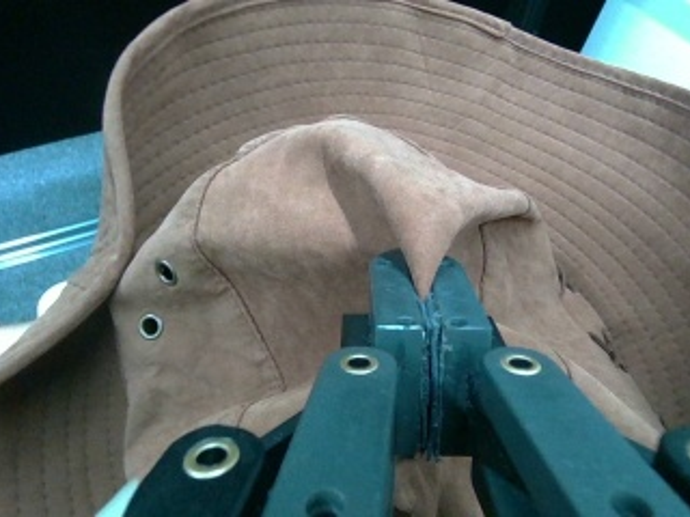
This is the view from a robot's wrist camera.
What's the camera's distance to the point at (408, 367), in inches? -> 3.2
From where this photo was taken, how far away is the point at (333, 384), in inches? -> 2.6
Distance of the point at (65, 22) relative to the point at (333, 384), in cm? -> 127.2
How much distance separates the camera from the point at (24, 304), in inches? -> 45.1
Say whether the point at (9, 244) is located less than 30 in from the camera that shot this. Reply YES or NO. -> NO.
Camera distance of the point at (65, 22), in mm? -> 1049
